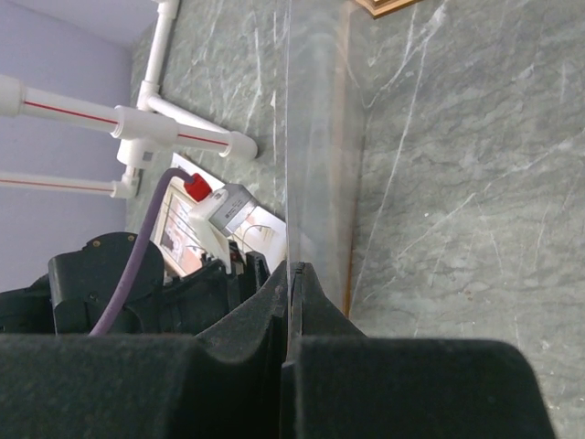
> Identify whichever of the spot at x=230, y=410 and the spot at x=397, y=128 lies farther from the camera.
The spot at x=397, y=128
> Does the camera see the spot at x=452, y=270 at a greater distance than the spot at x=563, y=145? Return a boolean.
True
> From this vantage point, how far off is the spot at x=180, y=112 (millimetres)?
666 mm
> nearer the camera? the spot at x=40, y=330 or the spot at x=403, y=172
The spot at x=40, y=330
> what's the real distance the spot at x=180, y=112 to the spot at x=40, y=330
In millimetres, please.
460 mm
> Now find how far the spot at x=397, y=128 is from the spot at x=403, y=172. In millimetres, please.
44 mm
